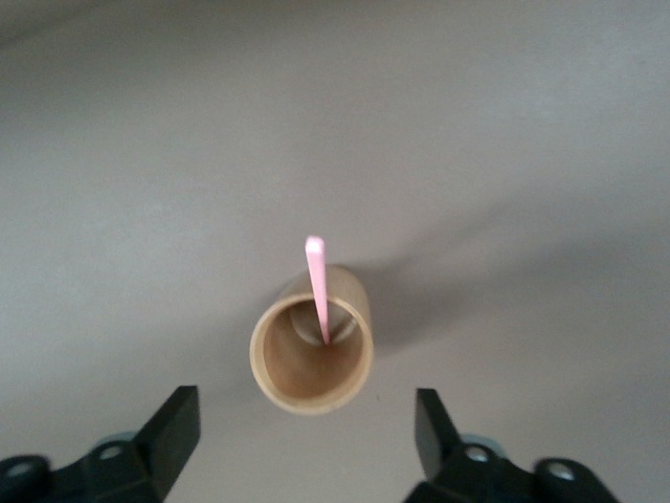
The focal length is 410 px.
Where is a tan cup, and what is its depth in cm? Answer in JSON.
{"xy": [310, 377], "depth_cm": 31.0}
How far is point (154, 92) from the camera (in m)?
0.372
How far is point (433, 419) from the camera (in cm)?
12.6
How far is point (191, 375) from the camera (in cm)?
40.7
